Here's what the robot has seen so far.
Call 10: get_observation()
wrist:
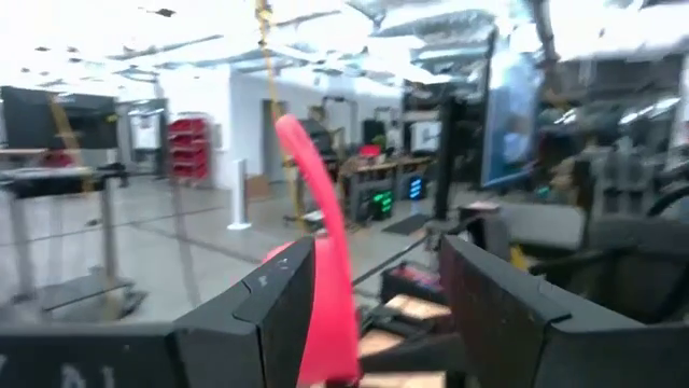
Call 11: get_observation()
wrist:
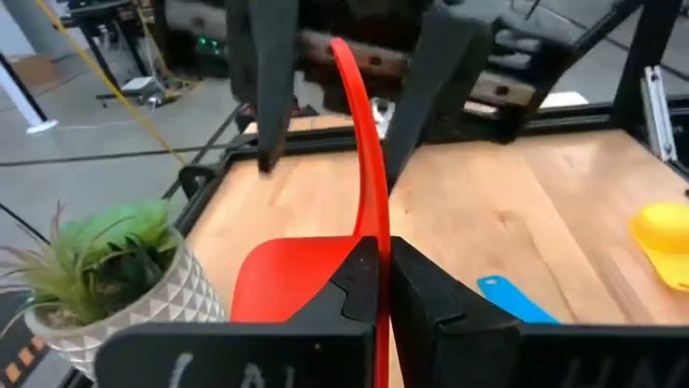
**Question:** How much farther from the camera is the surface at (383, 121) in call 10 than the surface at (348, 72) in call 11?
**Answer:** 5.71 meters

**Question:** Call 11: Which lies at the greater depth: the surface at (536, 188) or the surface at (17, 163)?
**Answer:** the surface at (17, 163)

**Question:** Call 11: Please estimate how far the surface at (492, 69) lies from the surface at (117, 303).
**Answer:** 0.31 meters

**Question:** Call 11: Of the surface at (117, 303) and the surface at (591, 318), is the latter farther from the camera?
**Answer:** yes

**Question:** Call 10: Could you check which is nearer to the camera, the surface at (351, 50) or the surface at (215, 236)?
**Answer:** the surface at (215, 236)

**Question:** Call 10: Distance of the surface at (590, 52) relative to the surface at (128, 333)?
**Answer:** 5.05 meters

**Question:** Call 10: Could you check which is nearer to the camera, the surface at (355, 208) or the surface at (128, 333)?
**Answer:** the surface at (128, 333)

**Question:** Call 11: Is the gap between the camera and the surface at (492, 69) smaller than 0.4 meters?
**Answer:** yes

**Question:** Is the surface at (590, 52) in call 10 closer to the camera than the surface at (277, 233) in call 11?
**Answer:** no

